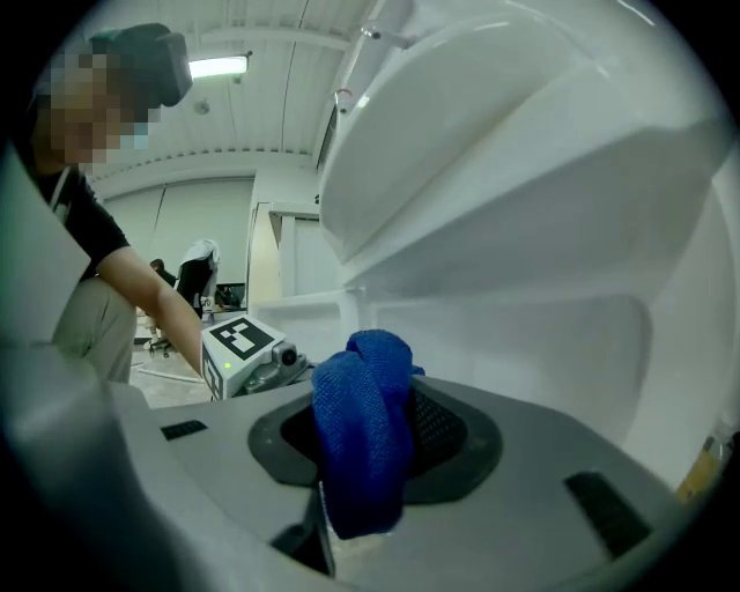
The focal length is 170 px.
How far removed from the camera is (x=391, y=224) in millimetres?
86

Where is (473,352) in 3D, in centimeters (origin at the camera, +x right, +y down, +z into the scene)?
(16.5, 9.6, 25.3)

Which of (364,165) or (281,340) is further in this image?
(281,340)

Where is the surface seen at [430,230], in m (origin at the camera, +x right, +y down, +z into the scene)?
(0.022, -0.023, 0.062)

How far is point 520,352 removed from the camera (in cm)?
18.8

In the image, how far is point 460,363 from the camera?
0.254 metres

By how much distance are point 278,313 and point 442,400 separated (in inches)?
14.66

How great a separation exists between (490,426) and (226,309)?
294.5 centimetres

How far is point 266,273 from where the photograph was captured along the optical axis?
2.022 m

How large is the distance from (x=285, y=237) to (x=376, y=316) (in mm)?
604

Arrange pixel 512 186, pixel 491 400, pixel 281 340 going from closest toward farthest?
pixel 512 186
pixel 491 400
pixel 281 340

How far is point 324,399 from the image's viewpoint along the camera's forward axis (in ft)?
0.233

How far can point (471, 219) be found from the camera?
4.7 cm

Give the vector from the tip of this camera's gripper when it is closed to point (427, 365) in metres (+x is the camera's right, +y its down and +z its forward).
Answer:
(0.089, 0.056, 0.136)

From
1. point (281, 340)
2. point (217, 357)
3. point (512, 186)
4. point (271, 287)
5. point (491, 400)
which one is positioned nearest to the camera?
point (512, 186)

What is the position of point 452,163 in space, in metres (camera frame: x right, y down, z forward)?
(0.026, -0.042, 0.046)

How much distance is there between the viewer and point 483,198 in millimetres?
40

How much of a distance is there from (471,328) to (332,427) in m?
0.256

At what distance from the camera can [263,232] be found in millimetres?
2045

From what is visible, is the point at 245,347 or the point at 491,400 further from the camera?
the point at 245,347

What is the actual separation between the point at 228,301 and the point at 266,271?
0.828 metres

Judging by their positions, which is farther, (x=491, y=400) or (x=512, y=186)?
(x=491, y=400)

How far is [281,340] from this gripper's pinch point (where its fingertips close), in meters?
0.124

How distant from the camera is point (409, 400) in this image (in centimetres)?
8.9

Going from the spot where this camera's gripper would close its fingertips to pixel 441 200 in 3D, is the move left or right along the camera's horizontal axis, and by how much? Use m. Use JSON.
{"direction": "right", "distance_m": 0.031}

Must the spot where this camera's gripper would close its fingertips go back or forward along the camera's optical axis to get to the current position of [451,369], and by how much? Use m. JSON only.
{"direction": "forward", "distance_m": 0.144}

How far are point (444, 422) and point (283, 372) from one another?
0.164m
